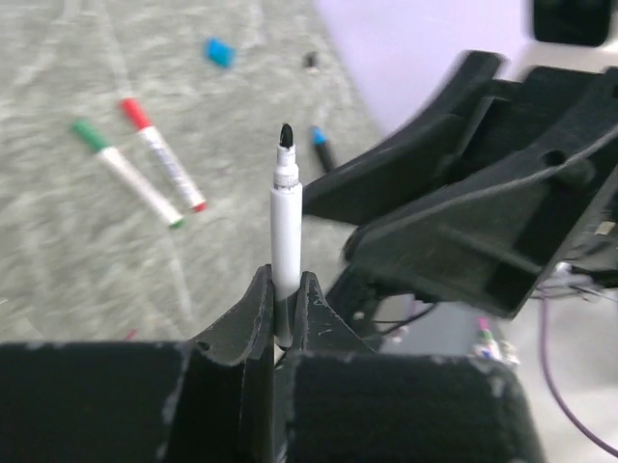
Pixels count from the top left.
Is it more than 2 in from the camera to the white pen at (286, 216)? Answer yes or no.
yes
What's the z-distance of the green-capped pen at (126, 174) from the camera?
about 13.1 in
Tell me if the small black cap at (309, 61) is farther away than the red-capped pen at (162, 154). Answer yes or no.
yes
